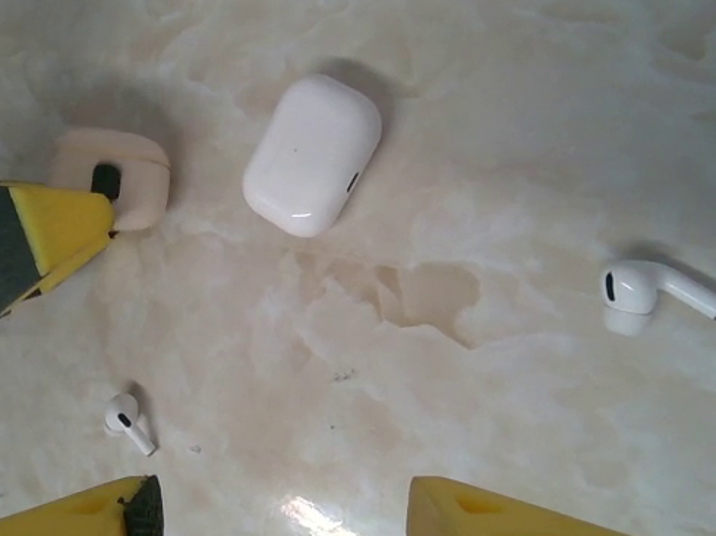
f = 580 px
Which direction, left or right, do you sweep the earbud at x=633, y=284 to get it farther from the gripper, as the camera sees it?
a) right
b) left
a)
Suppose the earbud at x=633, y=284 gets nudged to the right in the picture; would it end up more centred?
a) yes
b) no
b)
